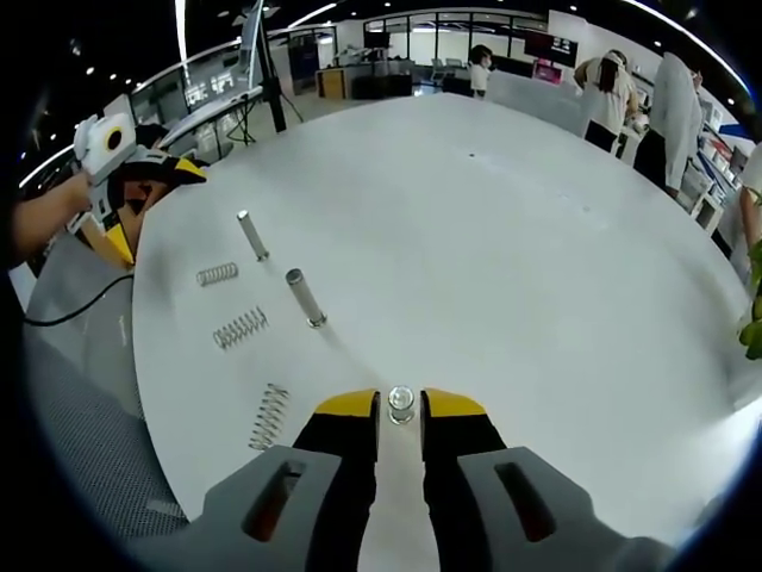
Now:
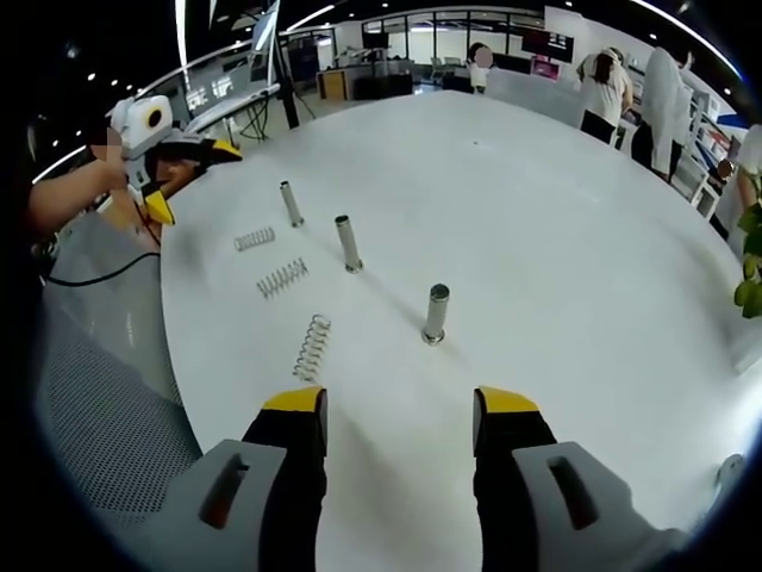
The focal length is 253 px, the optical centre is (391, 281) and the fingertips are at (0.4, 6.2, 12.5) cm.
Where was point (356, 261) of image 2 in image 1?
[318, 316]
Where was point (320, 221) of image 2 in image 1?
[287, 254]
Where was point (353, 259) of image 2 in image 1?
[313, 314]
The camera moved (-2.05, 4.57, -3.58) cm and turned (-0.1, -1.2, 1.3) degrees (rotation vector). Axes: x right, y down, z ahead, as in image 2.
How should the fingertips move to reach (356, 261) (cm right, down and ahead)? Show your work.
Match in image 1: (318, 316)
Lens distortion: small
Corrected for the turn = (318, 316) rotated by (0.1, 1.2, -1.3) degrees = (325, 317)
Parallax in y = 317 - 261 = 56 px
Pixels from centre = 317 - 281 = 36 px
Depth = (focal length × move down - pixels from centre × move ahead) / parallax = (253 × 4.57 - 36 × (-3.58)) / 56 = (1156.21 - (-128.88)) / 56 = 1285.09 / 56 = 22.9 cm
Right of the camera = (x - centre x) × depth / focal length = (356 - 391) × 22.9 / 253 = -3.2 cm
Down from the camera = (y - centre y) × depth / focal length = (261 - 281) × 22.9 / 253 = -1.8 cm
Offset = (right, down, depth) - fingertips = (-3.2, -1.8, 22.9) - (0.4, 6.2, 12.5) = (-3.6, -8.0, 10.4) cm
Is that point where the fingertips would close? no
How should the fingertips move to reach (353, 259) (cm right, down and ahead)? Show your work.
Match in image 1: (313, 314)
Lens distortion: small
Corrected for the turn = (313, 314) rotated by (0.1, 1.2, -1.3) degrees = (320, 315)
Parallax in y = 315 - 259 = 56 px
Pixels from centre = 315 - 281 = 34 px
Depth = (focal length × move down - pixels from centre × move ahead) / parallax = (253 × 4.57 - 34 × (-3.58)) / 56 = (1156.21 - (-121.72)) / 56 = 1277.93 / 56 = 22.8 cm
Right of the camera ≈ -3.6 cm
Down from the camera ≈ -2.0 cm
Offset = (right, down, depth) - fingertips = (-3.6, -2.0, 22.8) - (0.4, 6.2, 12.5) = (-4.0, -8.2, 10.3) cm
Is that point where the fingertips would close? no
